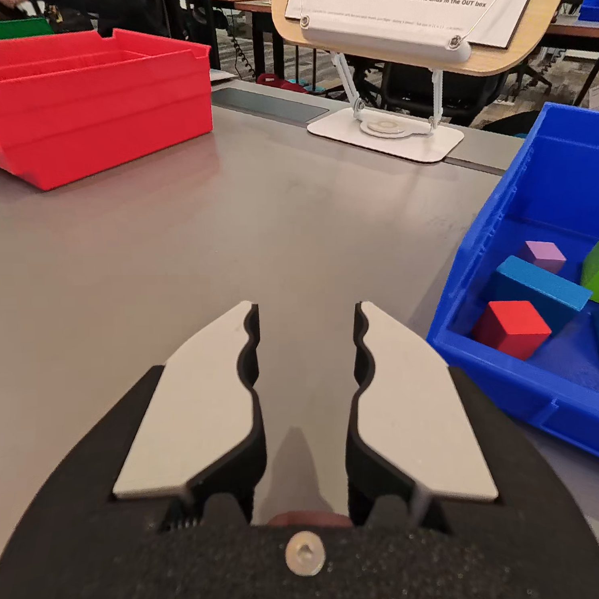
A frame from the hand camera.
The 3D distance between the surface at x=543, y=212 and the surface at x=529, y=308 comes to 0.198 meters.
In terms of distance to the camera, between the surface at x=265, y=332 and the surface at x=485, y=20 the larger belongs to the surface at x=485, y=20.
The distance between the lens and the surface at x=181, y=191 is 0.403 meters.
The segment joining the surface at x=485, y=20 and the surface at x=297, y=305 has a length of 0.371 meters.
